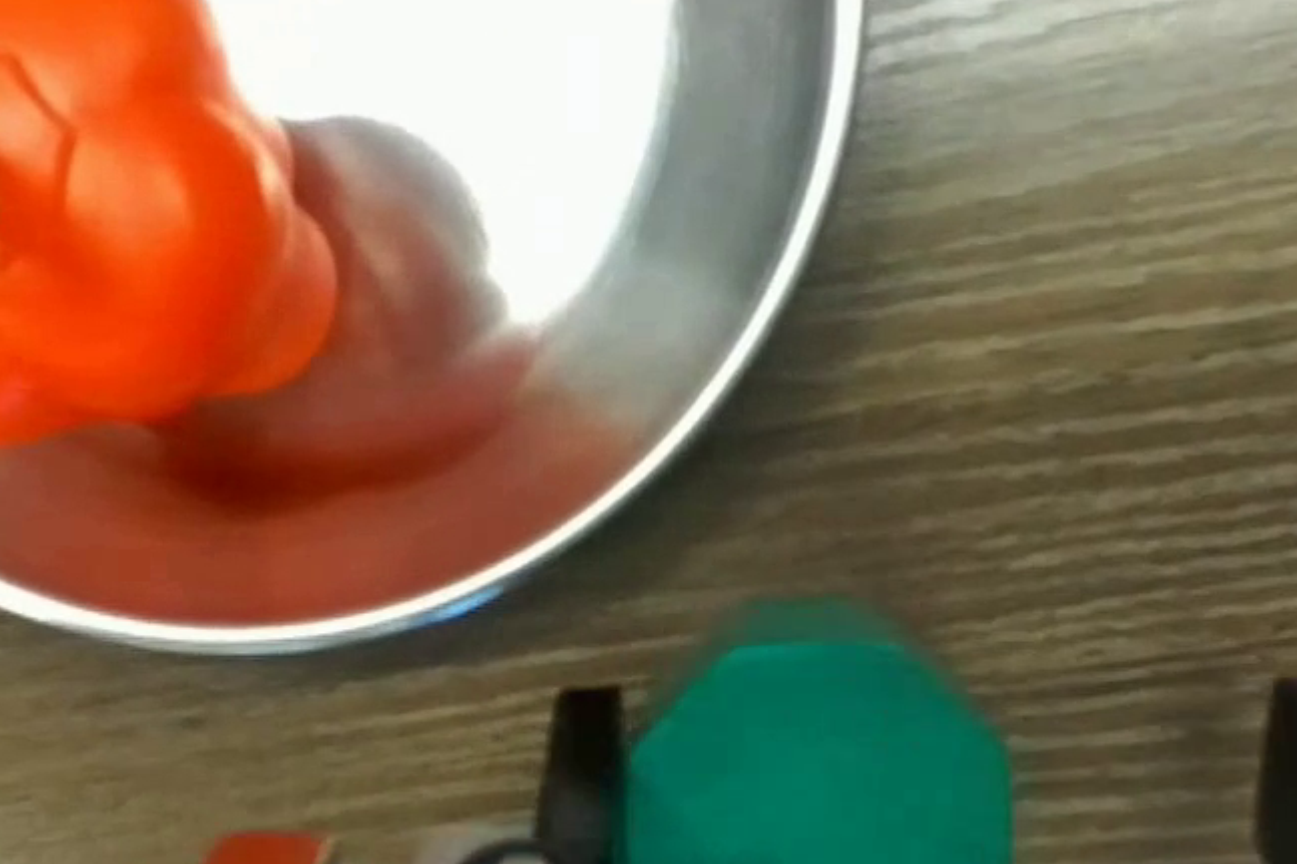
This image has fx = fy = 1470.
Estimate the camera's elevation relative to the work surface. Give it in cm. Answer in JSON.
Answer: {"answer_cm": 19.4}
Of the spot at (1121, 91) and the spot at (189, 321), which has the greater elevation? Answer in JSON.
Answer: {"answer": "spot at (189, 321)"}
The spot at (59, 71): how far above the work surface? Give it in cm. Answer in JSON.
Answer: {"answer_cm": 6.5}
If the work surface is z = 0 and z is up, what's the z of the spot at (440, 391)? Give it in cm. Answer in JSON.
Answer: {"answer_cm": 0.0}
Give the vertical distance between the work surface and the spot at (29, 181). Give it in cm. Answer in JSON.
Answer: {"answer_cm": 6.9}
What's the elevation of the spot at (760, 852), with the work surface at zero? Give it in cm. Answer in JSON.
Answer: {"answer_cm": 4.4}
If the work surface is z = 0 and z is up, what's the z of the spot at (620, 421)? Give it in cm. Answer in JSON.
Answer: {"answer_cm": 1.8}
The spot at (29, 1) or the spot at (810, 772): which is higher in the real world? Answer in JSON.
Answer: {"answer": "spot at (29, 1)"}
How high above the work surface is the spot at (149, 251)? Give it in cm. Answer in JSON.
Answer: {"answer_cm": 6.3}
